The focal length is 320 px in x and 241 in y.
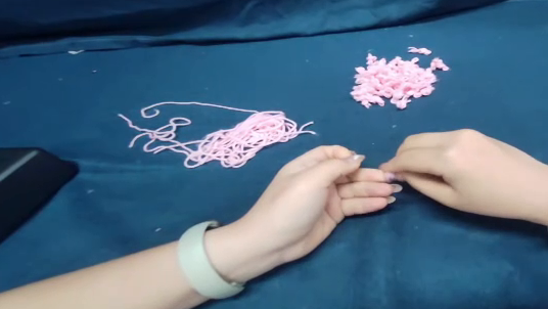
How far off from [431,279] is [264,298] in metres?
0.115

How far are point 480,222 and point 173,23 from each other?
0.704 m

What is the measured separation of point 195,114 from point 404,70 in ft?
0.913

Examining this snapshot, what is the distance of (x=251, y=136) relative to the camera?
1.272ft

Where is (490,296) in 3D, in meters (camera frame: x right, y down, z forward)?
(0.137, 0.124, 0.195)

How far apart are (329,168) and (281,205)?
45 millimetres

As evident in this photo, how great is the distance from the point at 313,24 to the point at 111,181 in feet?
1.428

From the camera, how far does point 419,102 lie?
34.8cm

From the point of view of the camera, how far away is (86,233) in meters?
0.361

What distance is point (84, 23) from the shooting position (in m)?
0.756

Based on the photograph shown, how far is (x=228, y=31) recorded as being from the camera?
24.95 inches

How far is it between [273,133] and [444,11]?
45.4 cm

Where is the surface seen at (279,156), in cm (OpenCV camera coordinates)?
(0.8, 0.1, 36.5)

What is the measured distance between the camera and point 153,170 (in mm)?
409

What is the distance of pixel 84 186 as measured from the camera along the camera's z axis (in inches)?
16.44

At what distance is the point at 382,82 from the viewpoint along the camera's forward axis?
0.378 m

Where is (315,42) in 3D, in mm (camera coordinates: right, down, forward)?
(65, -259, 545)

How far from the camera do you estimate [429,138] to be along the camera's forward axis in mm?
206
